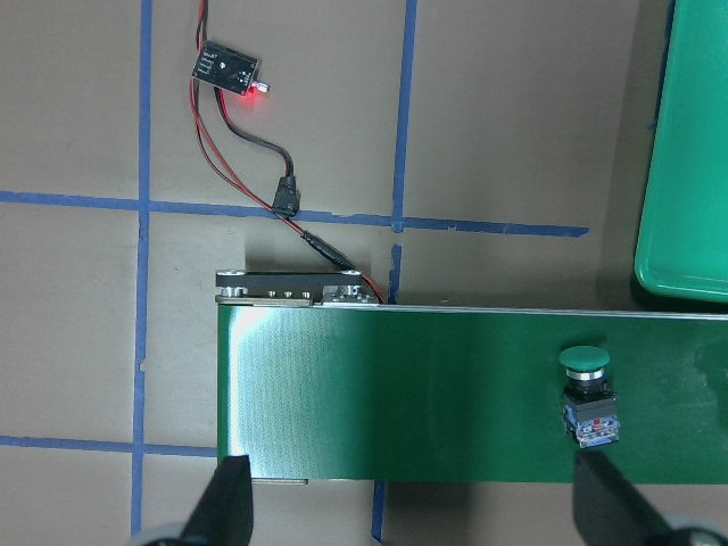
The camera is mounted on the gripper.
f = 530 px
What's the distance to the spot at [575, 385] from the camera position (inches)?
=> 17.1
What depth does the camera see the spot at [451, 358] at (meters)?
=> 0.443
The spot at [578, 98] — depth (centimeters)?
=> 49.6
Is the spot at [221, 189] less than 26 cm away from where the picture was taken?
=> no
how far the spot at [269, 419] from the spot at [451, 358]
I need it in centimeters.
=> 16.1
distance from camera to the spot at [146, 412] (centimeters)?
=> 51.8
